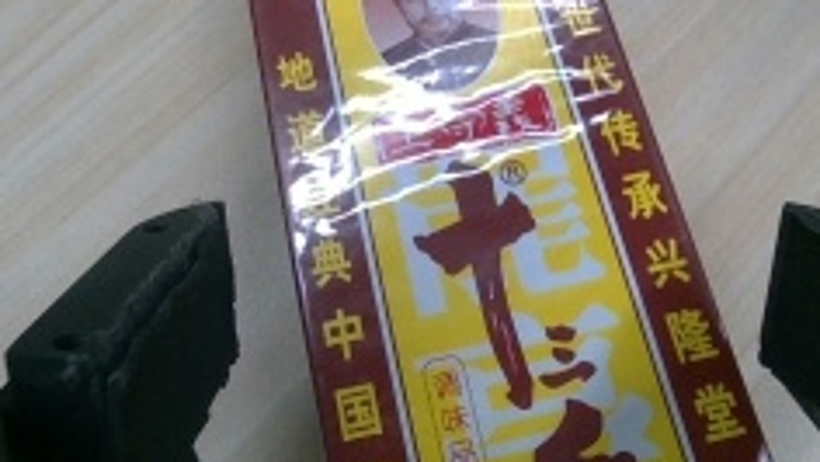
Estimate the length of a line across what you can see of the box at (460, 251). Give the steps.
Actual size ≈ 5.6 cm
Edges: (301, 281), (680, 212)
Size in pixels = √((680 - 301)² + (281 - 212)²) = 385 px
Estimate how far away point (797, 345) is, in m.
0.091
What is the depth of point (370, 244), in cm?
10.9
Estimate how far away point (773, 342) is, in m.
0.096
